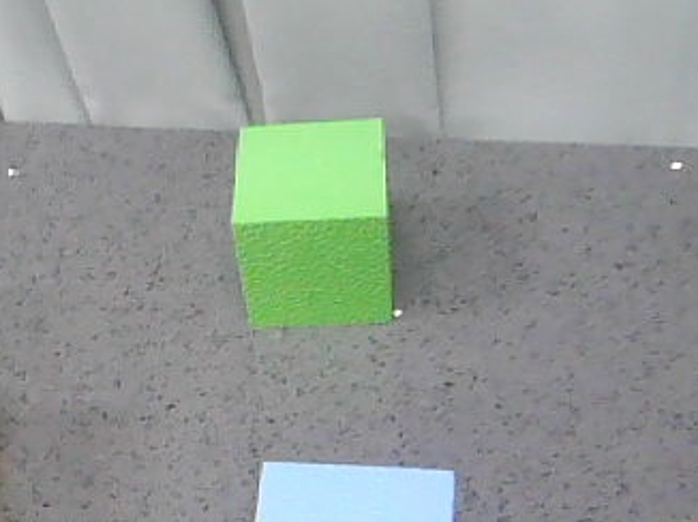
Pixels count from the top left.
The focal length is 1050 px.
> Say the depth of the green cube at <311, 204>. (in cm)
40.5
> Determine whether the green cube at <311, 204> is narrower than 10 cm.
yes
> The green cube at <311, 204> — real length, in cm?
8.3
